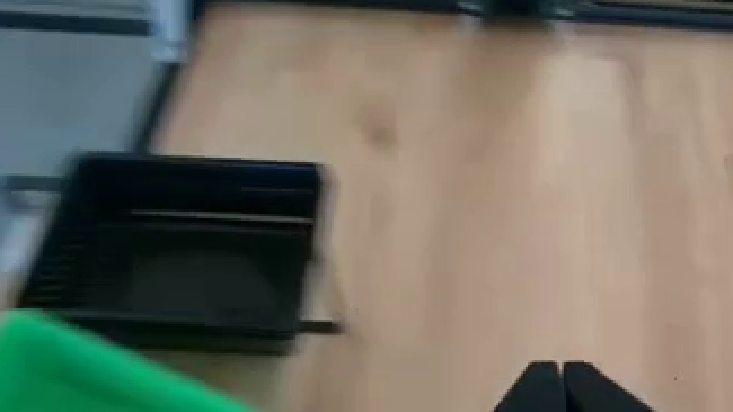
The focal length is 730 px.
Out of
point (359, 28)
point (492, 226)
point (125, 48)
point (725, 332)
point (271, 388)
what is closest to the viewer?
point (271, 388)

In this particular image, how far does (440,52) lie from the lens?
0.832 meters

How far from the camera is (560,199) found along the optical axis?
2.268 feet

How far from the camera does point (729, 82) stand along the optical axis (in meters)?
0.770

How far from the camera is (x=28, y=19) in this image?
6.759ft

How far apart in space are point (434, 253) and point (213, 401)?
0.337 metres

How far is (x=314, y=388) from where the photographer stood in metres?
0.595

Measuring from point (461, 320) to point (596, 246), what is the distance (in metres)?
0.150

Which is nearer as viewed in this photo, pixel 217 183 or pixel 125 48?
pixel 217 183

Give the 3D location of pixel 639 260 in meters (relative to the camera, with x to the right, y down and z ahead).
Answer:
(0.252, 0.049, 0.639)

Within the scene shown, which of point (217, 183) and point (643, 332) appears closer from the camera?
point (217, 183)

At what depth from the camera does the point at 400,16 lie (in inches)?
34.32

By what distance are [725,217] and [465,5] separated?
391 mm

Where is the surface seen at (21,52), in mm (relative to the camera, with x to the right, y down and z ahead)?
(-832, -368, 1989)

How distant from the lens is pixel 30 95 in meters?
1.895

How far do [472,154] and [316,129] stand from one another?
16.2 cm

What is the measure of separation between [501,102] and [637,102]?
0.483 feet

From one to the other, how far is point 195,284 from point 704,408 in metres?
0.405

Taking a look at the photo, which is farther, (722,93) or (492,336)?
(722,93)

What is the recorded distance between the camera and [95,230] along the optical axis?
1.665ft

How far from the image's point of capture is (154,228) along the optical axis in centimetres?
51.6

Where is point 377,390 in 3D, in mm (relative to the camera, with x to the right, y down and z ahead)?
(10, 151, 588)

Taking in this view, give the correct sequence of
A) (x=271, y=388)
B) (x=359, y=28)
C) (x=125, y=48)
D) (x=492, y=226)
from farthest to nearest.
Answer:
1. (x=125, y=48)
2. (x=359, y=28)
3. (x=492, y=226)
4. (x=271, y=388)
